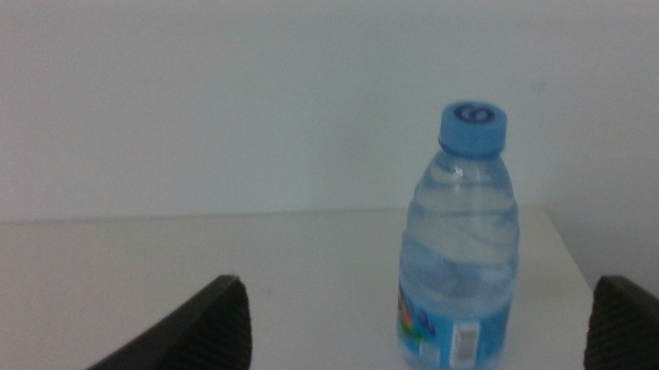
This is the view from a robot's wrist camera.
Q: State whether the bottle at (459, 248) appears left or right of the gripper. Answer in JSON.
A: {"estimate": "right"}
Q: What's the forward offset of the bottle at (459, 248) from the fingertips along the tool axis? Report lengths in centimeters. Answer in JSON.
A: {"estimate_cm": 15.6}
